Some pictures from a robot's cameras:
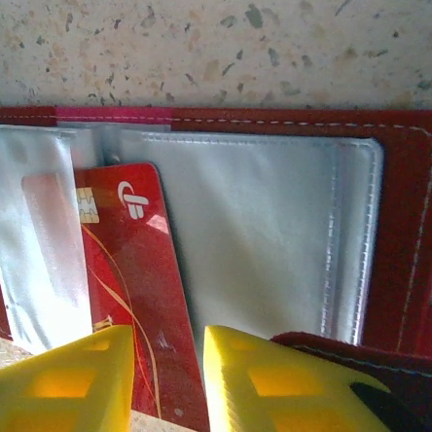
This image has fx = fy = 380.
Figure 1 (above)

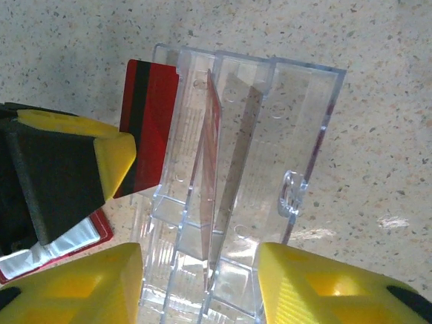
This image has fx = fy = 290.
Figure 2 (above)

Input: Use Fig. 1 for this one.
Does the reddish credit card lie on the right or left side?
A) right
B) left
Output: B
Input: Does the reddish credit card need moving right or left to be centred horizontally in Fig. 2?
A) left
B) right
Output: B
